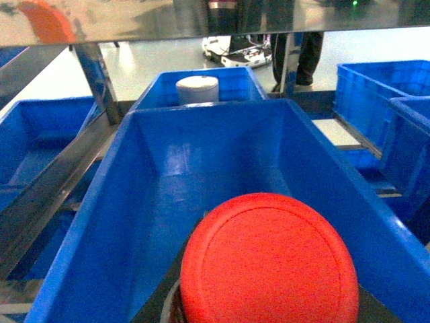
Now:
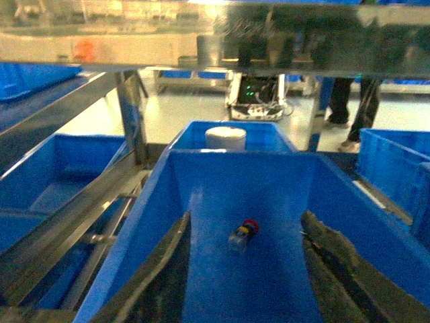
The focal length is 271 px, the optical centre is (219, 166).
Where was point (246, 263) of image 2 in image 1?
hidden
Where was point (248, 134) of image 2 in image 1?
[221, 81]
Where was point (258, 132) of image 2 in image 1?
[231, 78]
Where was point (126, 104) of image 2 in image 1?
[87, 61]
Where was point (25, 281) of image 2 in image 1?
[11, 254]
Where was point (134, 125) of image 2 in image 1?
[101, 84]
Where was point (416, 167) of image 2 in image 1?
[387, 103]
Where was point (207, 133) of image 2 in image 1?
[177, 85]
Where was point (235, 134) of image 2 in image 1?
[207, 83]
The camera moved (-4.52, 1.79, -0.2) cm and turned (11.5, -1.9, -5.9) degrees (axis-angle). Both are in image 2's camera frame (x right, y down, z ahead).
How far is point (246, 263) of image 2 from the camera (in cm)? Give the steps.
In image 1: hidden, so can't triangulate
Depth by eye ≈ 52.5 cm
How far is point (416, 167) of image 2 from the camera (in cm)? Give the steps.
In image 1: (387, 103)
Lens distortion: small
Corrected for the turn = (387, 103) rotated by (-11.5, 1.9, 5.9) degrees = (399, 176)
Parallax in x = 399 − 416 = -17 px
Pixels from centre = 399 − 219 = 180 px
Depth = (focal length × move right − pixels from centre × move ahead) / parallax = (271 × (-4.52) − 180 × (-0.2)) / (-17) = (-1224.92 − (-36)) / (-17) = -1188.92 / (-17) = 69.9 cm
